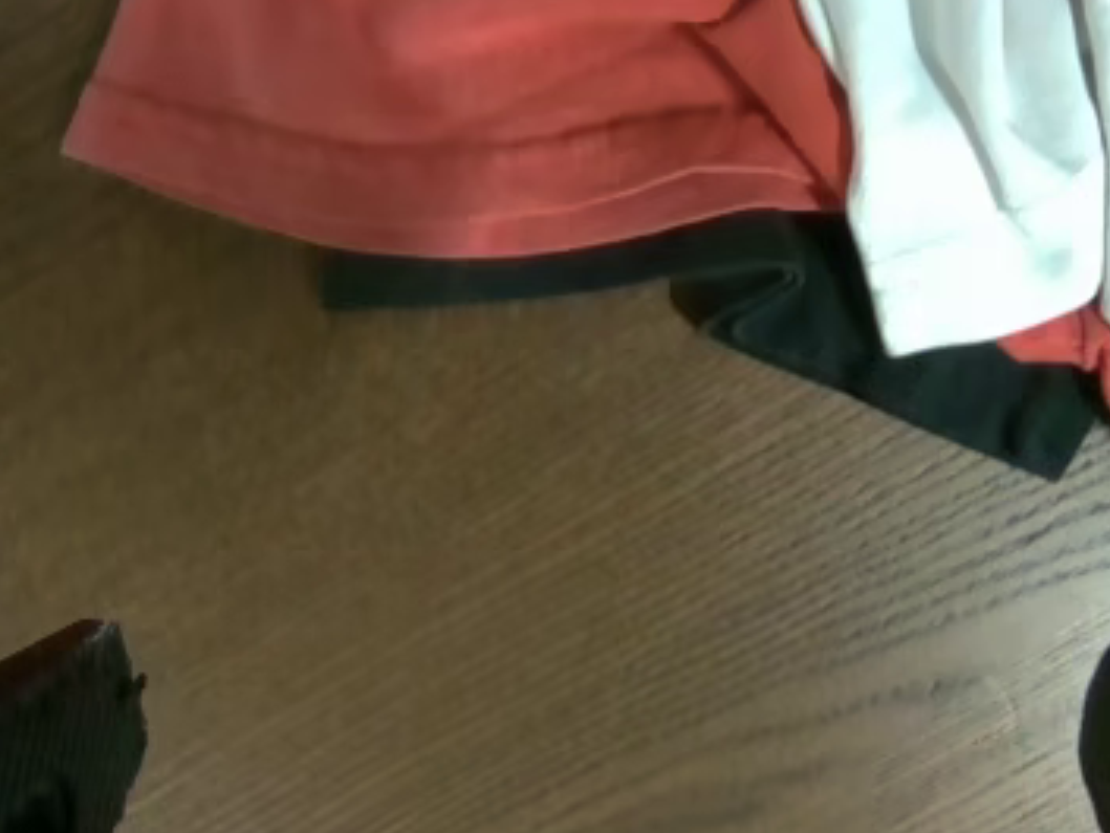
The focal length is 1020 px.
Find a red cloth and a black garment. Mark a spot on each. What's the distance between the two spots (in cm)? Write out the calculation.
Red cloth: at (463, 58), depth ≈ 19.6 cm
Black garment: at (768, 293), depth ≈ 19.6 cm
Offset in the image plane ≈ 7.4 cm
Depth offset = 19.6 - 19.6 = 0.0 cm
Straight-line distance = sqrt(offset in the image plane^2 + depth offset^2) = sqrt(7.4^2 + 0.0^2) = 7.4 cm
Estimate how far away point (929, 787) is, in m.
0.212
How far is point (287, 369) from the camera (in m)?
0.207
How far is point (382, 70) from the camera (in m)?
0.198
